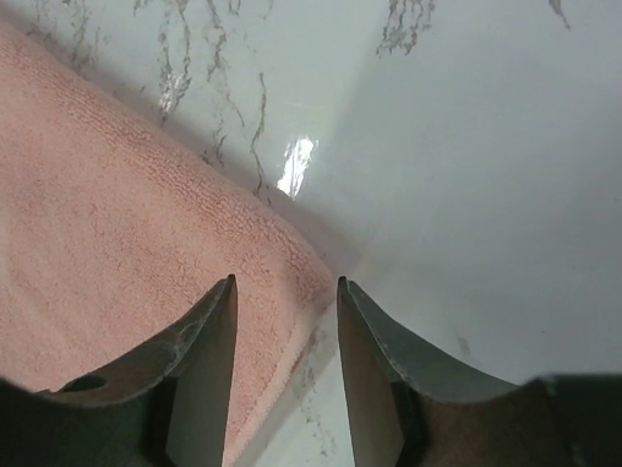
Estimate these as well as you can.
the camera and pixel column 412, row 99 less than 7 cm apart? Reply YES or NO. NO
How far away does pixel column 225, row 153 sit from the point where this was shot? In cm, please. 19 cm
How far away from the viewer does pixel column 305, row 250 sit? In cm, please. 18 cm
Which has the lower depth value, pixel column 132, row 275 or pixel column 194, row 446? pixel column 194, row 446
